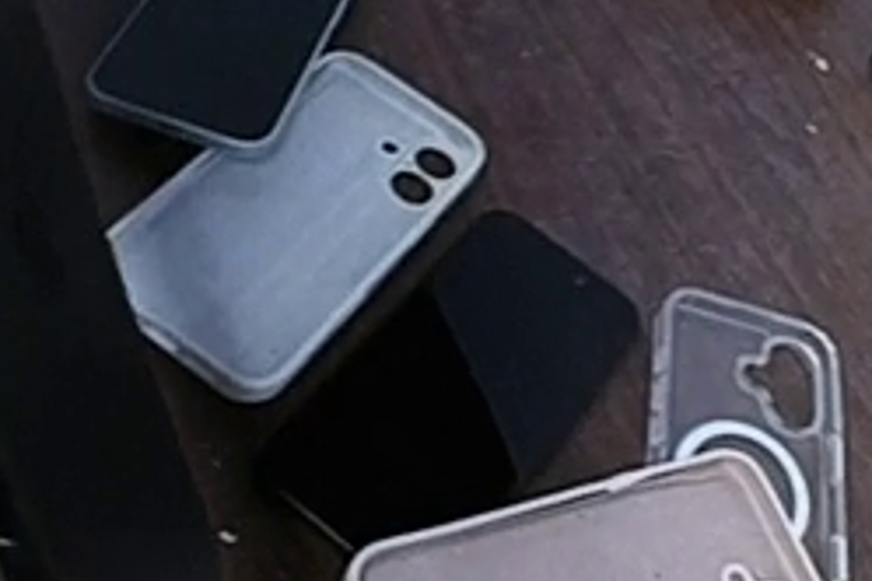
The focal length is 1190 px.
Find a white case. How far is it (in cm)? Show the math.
Position in the image: (250, 260)
Edges: (222, 152), (374, 292)
Span in pixels = √((374 - 222)² + (292 - 152)²) = 207 px
Physical span ≈ 7.4 cm
Distance from the camera = focal length × physical span / span in pixels = 1190 × 7.4 / 207 = 42.5 cm
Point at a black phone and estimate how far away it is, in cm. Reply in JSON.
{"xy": [218, 43], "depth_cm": 44.1}
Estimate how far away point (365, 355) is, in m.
0.378
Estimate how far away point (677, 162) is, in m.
0.496
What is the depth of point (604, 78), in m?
0.518
